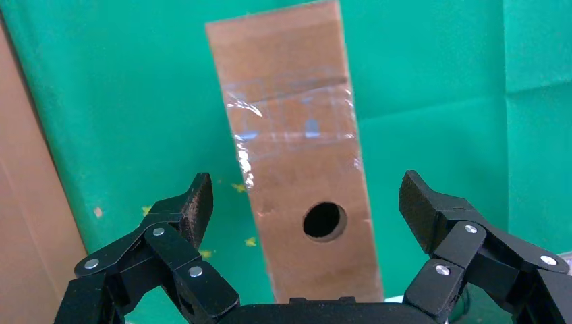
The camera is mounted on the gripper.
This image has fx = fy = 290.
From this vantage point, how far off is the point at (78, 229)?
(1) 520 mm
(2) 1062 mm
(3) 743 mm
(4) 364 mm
(4)

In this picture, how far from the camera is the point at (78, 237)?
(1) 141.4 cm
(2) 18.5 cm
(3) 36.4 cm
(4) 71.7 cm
(3)

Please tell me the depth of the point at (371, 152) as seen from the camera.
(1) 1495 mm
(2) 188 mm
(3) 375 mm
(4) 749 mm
(3)

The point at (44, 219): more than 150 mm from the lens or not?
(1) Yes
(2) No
(1)

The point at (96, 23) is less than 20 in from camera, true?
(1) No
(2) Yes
(2)

